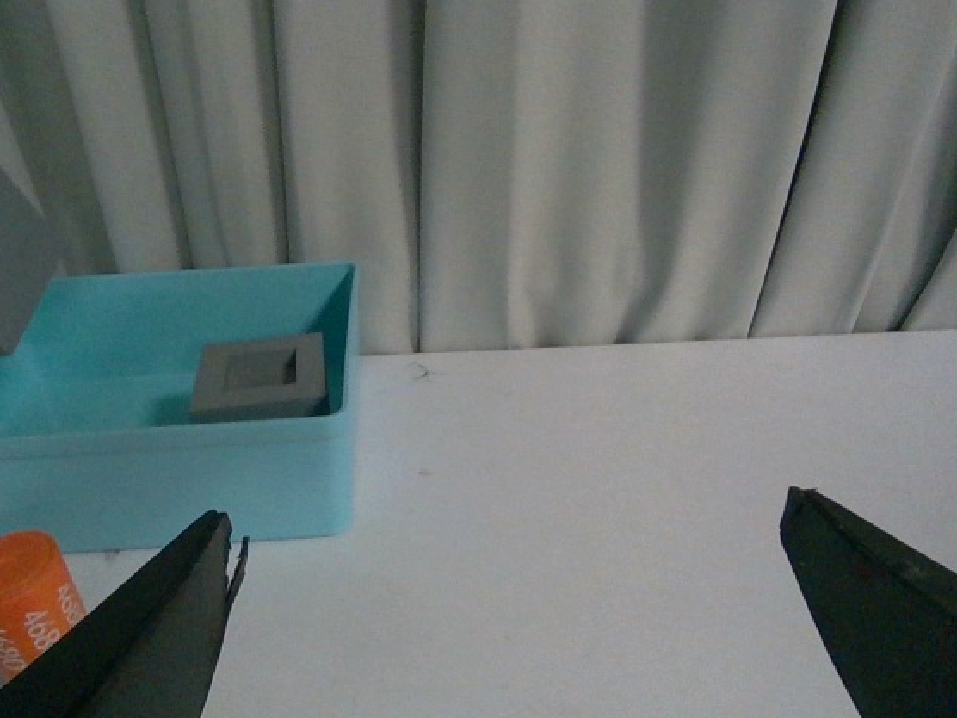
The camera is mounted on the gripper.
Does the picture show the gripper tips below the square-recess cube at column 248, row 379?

Yes

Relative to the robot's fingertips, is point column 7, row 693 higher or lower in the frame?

Lower

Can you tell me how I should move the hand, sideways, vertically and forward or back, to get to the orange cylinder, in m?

Left by 0.20 meters, down by 0.19 meters, forward by 0.15 meters

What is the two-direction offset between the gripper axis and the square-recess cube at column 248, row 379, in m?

Left by 0.13 meters, down by 0.18 meters

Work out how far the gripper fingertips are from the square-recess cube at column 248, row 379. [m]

Around 0.41 meters

